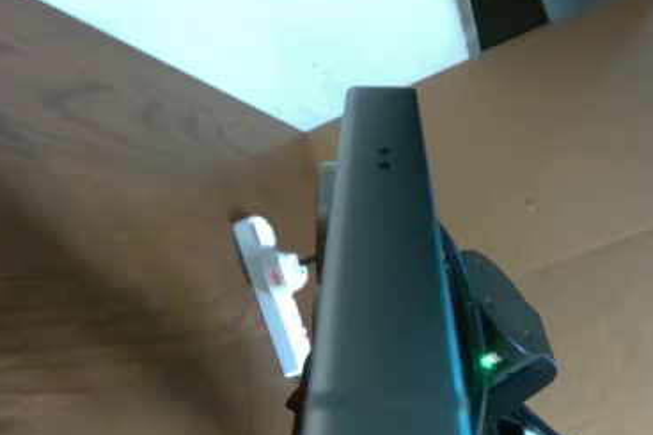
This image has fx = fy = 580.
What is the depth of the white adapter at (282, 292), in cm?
73.1
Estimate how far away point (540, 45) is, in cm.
102.7
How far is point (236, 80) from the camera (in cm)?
84.1
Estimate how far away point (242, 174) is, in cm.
82.0
